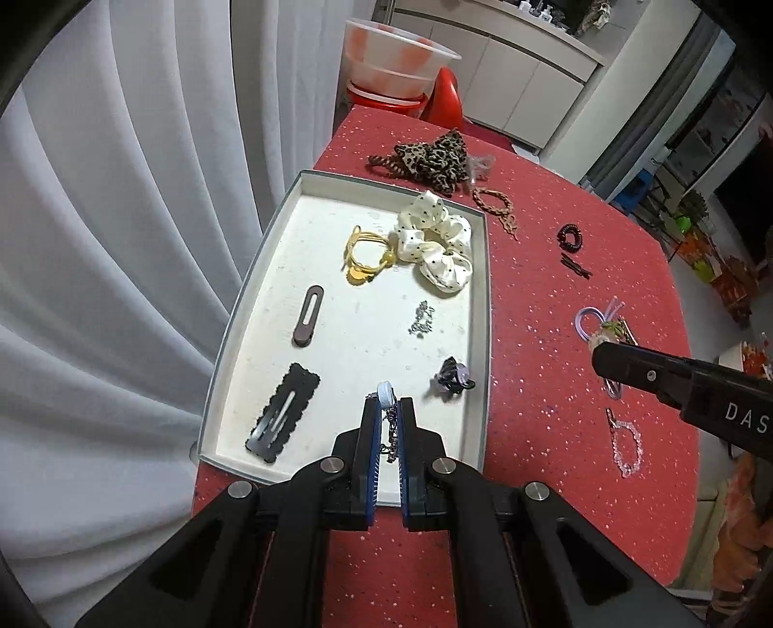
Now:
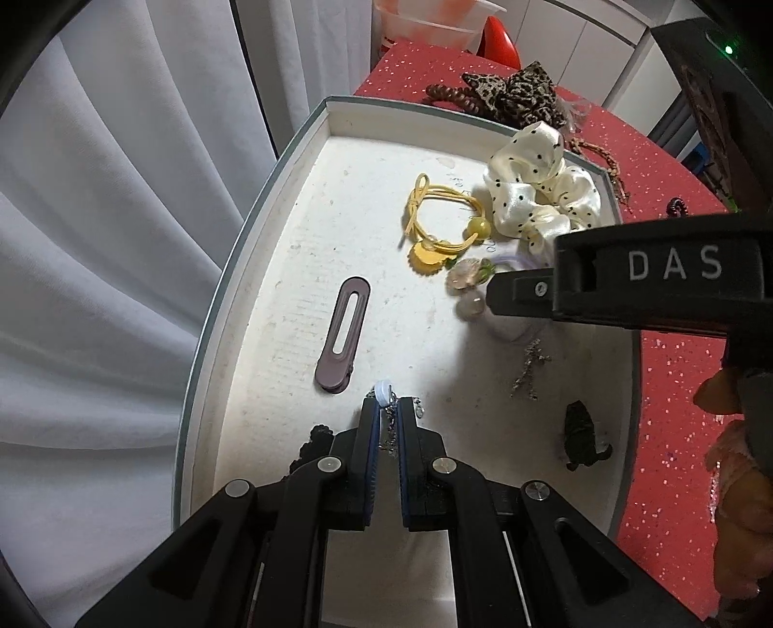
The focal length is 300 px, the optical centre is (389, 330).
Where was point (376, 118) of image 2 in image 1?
[331, 185]
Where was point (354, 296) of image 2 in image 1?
[314, 295]
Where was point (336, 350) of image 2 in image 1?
[304, 323]
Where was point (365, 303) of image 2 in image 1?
[321, 299]
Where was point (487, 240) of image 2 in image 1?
[394, 265]
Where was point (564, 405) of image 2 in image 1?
[441, 359]
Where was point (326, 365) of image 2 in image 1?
[299, 330]
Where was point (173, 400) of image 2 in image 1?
[162, 392]
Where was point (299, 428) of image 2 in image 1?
[282, 365]
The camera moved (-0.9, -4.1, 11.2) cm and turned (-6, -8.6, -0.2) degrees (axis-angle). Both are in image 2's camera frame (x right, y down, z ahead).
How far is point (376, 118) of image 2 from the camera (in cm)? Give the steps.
Same point in image 1: (331, 185)
Lens distortion: too large to triangulate
Estimated depth: about 16.6 cm
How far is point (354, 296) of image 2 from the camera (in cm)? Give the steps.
Same point in image 1: (314, 295)
Lens distortion: small
Corrected for the turn = (314, 295) rotated by (6, 8.6, 0.2) degrees = (360, 264)
Shift in y = 264 - 296 = -32 px
Pixels from centre = 264 - 330 = -66 px
Depth = (focal length * move down - pixels from centre * move ahead) / shift = (300 * (-4.1) - (-66) * 11.2) / (-32) = (-1230 - (-739.2)) / (-32) = -490.8 / (-32) = 15.3 cm
